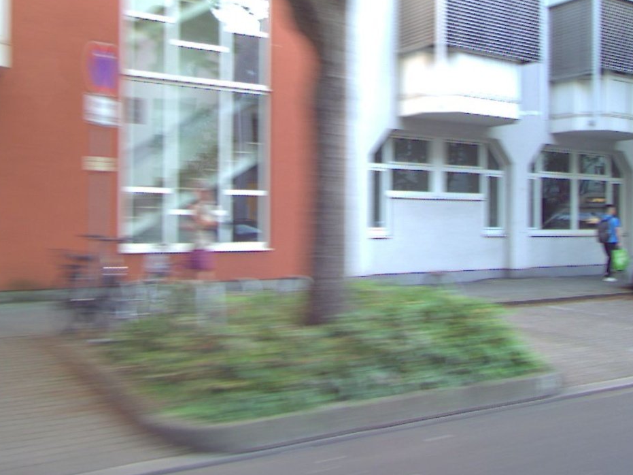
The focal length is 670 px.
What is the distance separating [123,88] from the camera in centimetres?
1084

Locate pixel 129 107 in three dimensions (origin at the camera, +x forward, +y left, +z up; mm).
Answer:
(12563, 3595, 2394)

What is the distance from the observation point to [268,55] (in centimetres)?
1225

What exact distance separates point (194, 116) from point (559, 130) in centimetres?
896

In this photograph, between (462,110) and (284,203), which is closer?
(284,203)

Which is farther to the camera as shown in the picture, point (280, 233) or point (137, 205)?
point (280, 233)

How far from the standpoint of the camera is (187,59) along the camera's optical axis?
13.3m

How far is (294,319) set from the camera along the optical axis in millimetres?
6164

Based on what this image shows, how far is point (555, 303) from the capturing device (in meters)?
11.8

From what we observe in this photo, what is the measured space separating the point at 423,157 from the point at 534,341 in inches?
274

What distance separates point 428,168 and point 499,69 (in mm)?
2446

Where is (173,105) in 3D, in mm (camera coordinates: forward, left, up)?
(13156, 2882, 2525)

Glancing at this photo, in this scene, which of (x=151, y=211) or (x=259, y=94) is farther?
(x=259, y=94)

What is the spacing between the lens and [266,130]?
12304 mm

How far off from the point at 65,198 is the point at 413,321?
6.52 m

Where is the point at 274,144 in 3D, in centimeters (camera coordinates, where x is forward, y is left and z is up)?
(1240, 81, 167)

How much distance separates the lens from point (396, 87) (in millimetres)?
13630

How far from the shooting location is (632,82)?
53.4ft

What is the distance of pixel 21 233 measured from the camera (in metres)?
9.97

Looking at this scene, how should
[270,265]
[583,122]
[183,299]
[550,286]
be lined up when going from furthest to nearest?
[583,122]
[550,286]
[270,265]
[183,299]

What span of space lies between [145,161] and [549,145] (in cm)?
994

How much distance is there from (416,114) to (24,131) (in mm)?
7771

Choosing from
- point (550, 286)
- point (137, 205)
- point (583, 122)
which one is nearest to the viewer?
point (137, 205)
